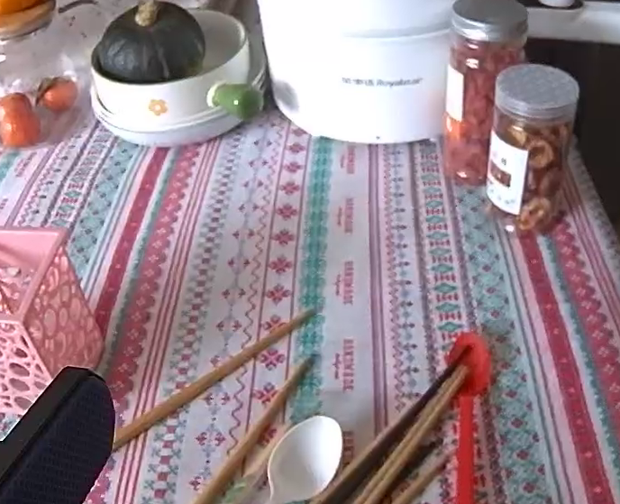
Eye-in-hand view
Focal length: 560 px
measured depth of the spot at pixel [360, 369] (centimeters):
41.9
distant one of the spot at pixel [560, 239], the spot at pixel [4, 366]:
spot at pixel [560, 239]
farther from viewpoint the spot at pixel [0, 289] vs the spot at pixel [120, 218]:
spot at pixel [120, 218]
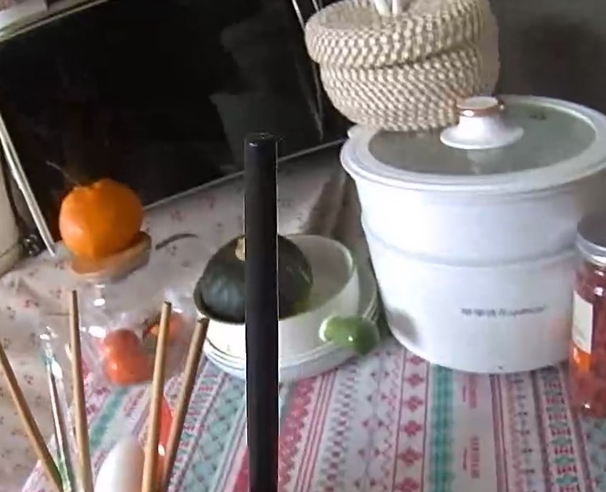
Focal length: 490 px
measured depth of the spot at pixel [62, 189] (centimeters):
62.2
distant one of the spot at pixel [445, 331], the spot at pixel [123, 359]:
spot at pixel [123, 359]
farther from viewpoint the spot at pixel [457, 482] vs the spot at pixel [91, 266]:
spot at pixel [91, 266]
